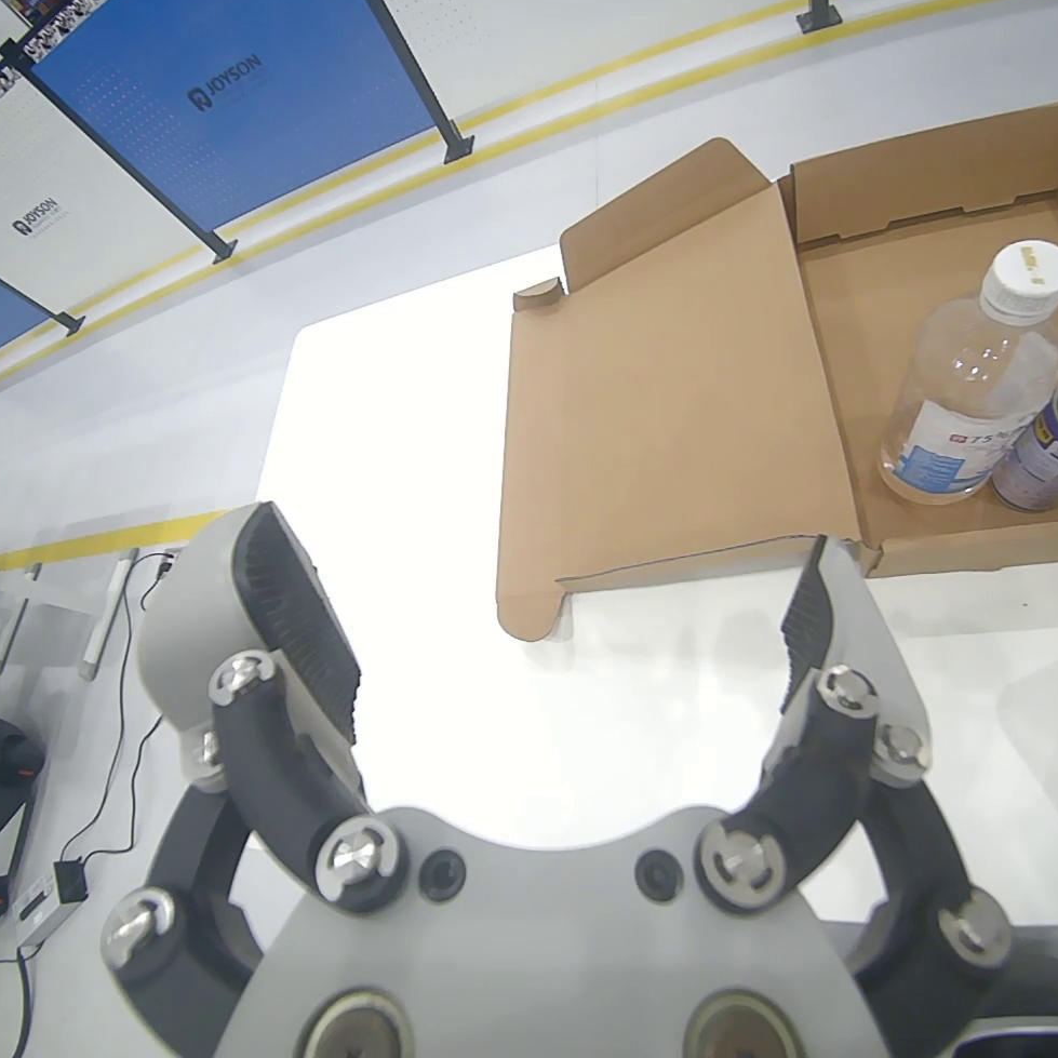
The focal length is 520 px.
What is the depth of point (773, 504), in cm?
32.5
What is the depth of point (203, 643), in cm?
8.9
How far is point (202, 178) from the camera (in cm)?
241.7
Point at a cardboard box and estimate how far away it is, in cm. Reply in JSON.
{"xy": [702, 402], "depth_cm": 38.1}
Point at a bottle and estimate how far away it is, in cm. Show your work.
Position in the image: (990, 355)
Endpoints: (916, 349), (1049, 395)
Size in pixels = √((1049 - 916)² + (395 - 349)²) = 141 px
True size ≈ 6.1 cm
Distance from the camera = focal length × true size / size in pixels = 520 × 6.1 / 141 = 22.5 cm
